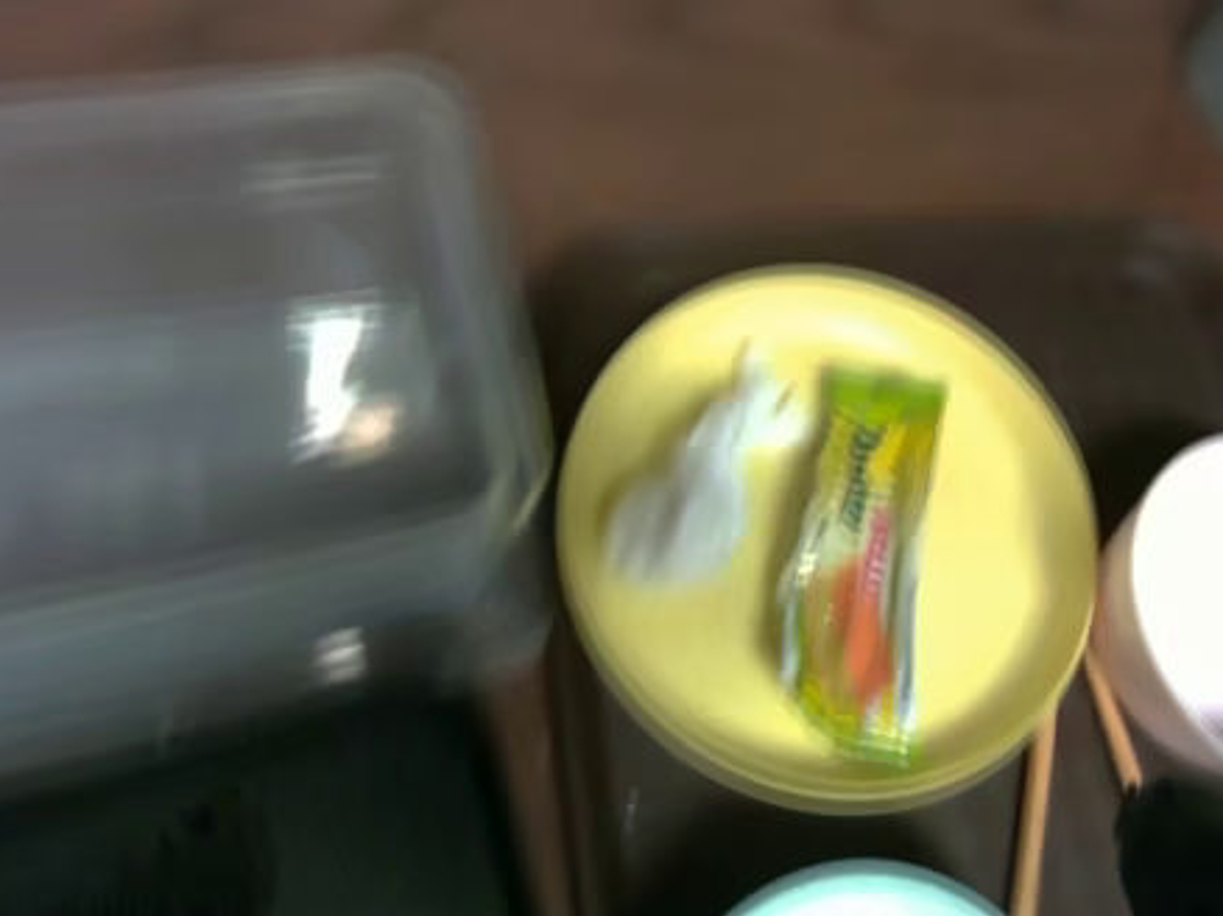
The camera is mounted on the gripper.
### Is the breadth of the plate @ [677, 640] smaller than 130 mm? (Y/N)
N

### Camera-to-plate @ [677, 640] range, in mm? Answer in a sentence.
The z-distance from the camera to the plate @ [677, 640] is 298 mm.

